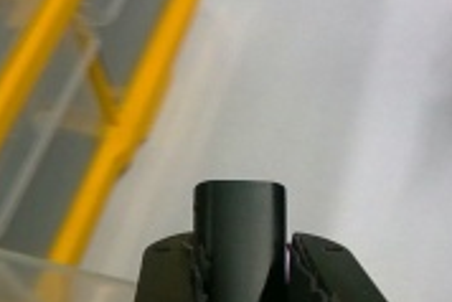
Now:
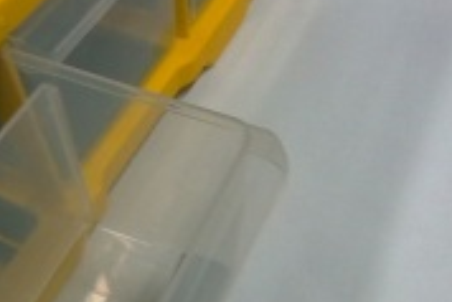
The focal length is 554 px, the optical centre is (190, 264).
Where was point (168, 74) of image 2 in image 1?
[106, 165]
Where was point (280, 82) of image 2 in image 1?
[210, 145]
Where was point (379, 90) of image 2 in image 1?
[299, 140]
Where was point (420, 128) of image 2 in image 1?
[337, 175]
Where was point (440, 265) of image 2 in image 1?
out of view
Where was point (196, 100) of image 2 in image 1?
[137, 175]
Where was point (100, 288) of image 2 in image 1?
out of view
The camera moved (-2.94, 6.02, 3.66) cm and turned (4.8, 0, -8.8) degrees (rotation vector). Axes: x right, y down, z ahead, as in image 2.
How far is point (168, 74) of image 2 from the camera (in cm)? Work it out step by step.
Match in image 1: (106, 165)
Lens distortion: small
Corrected for the turn = (106, 165) rotated by (-4.8, 0, 8.8) degrees = (119, 201)
Shift in y = 201 - 74 = 127 px
Pixels from centre = 201 - 264 = -63 px
Depth = (focal length · move down - pixels from centre · move ahead) / shift = (554 · 6.02 - (-63) · 3.66) / 127 = (3335.08 - (-230.58)) / 127 = 3565.66 / 127 = 28.1 cm
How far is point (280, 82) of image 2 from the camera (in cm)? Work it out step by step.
Match in image 1: (210, 145)
Lens distortion: small
Corrected for the turn = (210, 145) rotated by (-4.8, 0, 8.8) degrees = (224, 197)
Shift in y = 197 - 82 = 115 px
Pixels from centre = 197 - 264 = -67 px
Depth = (focal length · move down - pixels from centre · move ahead) / shift = (554 · 6.02 - (-67) · 3.66) / 115 = (3335.08 - (-245.22)) / 115 = 3580.3 / 115 = 31.1 cm
